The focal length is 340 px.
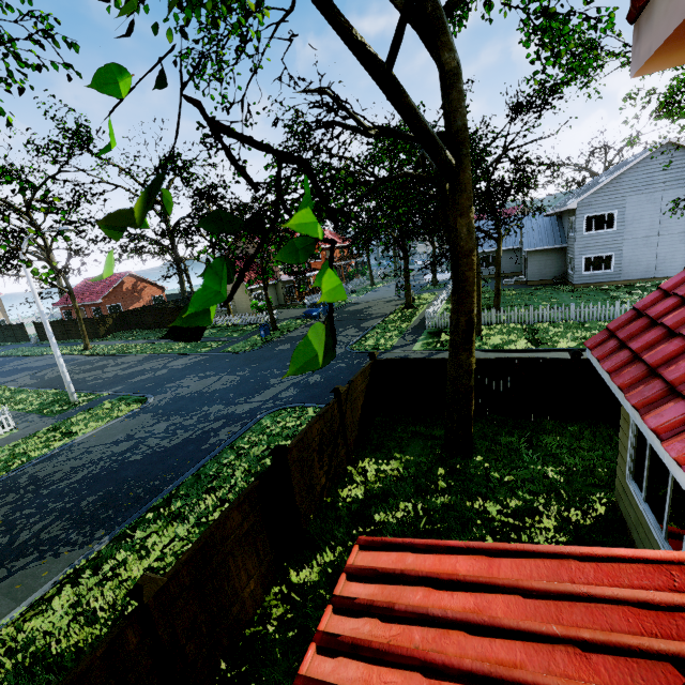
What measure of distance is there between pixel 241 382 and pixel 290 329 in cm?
1154

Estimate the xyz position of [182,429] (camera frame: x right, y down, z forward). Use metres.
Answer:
(-6.19, 3.37, 13.25)

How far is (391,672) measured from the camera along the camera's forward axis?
1.64m

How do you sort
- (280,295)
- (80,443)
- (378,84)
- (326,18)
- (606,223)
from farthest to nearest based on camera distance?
(280,295) > (606,223) > (80,443) > (378,84) > (326,18)

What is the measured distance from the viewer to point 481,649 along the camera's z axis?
1.61 metres

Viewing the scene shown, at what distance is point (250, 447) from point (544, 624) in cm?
1038

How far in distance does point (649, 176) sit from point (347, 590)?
3290cm

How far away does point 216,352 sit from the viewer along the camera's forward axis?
24.6 meters

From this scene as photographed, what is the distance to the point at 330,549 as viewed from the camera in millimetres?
6789

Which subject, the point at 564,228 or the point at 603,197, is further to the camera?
the point at 564,228

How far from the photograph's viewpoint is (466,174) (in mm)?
7426

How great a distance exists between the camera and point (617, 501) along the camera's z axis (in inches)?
254

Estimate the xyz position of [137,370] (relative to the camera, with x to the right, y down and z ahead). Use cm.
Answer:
(-1367, 189, 2284)

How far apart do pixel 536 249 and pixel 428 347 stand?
19429 mm

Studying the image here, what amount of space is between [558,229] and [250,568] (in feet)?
116

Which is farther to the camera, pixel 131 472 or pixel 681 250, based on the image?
pixel 681 250

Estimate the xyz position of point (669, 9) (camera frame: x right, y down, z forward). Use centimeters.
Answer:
(112, -114, 117)

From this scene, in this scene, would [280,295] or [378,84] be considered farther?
[280,295]

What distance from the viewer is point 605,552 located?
183 cm

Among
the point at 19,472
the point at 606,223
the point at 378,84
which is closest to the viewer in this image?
the point at 378,84

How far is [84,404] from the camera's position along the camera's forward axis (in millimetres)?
17719

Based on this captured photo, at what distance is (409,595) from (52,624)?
309 inches

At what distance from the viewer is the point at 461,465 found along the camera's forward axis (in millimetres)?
8234
